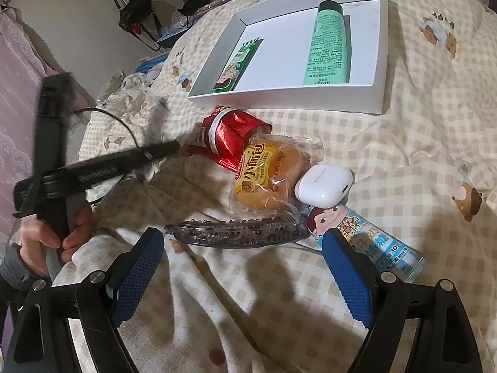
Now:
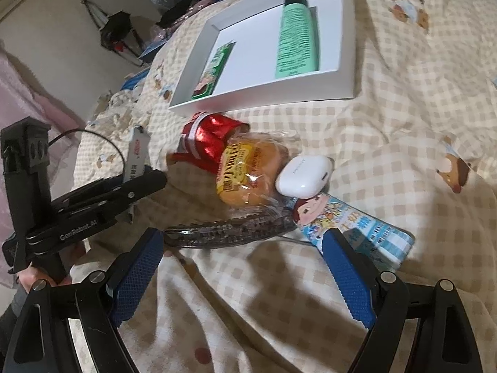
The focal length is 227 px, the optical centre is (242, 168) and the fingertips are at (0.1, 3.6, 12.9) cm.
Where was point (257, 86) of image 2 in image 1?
[284, 88]
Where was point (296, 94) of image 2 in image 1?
[324, 102]
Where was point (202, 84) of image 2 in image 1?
[225, 78]
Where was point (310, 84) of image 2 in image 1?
[340, 95]
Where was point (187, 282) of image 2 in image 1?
[200, 281]
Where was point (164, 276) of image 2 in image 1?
[177, 274]
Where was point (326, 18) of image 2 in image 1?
[359, 29]
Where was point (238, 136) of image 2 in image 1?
[261, 137]
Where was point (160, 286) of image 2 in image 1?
[173, 285]
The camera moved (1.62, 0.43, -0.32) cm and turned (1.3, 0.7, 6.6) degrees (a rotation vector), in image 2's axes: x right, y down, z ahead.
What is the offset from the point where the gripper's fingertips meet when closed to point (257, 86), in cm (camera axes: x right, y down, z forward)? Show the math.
In image 1: (284, 88)
Lens distortion: too large to triangulate
Depth by eye ≈ 20.2 cm
Right of the camera ≈ 1.3 cm
Down from the camera ≈ -7.7 cm
Offset = (right, down, depth) − fingertips = (1.3, -7.7, 20.2) − (0.1, 3.6, 12.9) = (1.2, -11.3, 7.3) cm
Between the fingers? no
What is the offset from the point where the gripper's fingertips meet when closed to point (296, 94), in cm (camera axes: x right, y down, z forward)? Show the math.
In image 1: (324, 102)
Lens distortion: too large to triangulate
Depth by eye ≈ 19.5 cm
Right of the camera ≈ 4.9 cm
Down from the camera ≈ -6.8 cm
Offset = (right, down, depth) − fingertips = (4.9, -6.8, 19.5) − (0.1, 3.6, 12.9) = (4.8, -10.4, 6.6) cm
Between the fingers? no
